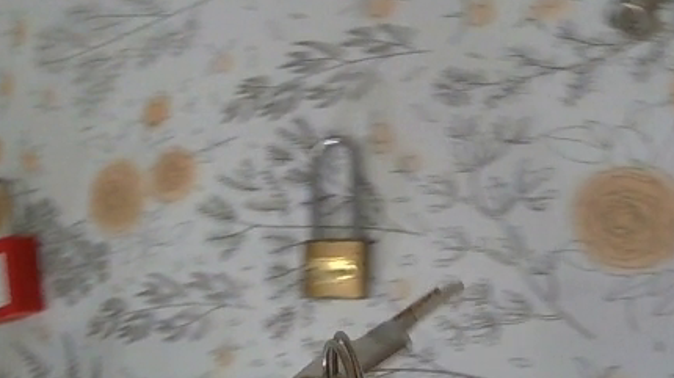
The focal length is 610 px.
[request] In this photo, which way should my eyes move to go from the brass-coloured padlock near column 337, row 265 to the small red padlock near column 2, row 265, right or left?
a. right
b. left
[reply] b
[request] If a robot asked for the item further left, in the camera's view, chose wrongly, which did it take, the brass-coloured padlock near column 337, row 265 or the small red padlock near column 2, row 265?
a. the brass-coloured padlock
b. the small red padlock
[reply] a
